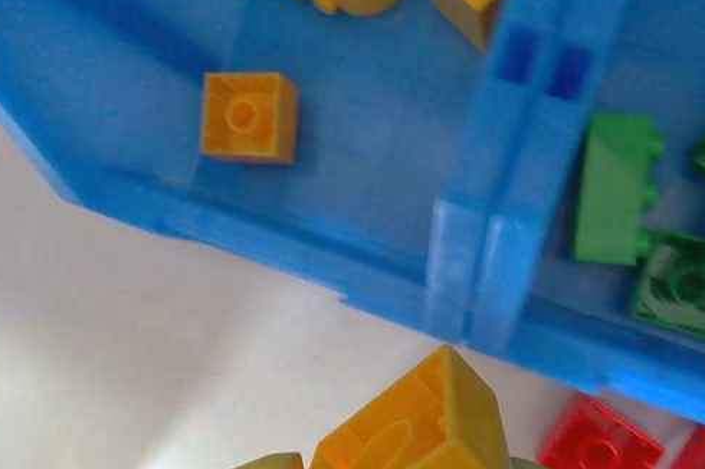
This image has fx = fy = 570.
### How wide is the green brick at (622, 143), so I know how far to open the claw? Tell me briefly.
The green brick at (622, 143) has a width of 25 millimetres.

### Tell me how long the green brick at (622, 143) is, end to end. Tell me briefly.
Lengthwise, the green brick at (622, 143) comes in at around 48 millimetres.

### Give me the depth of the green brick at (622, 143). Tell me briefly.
The green brick at (622, 143) lies at roughly 180 millimetres from the camera.

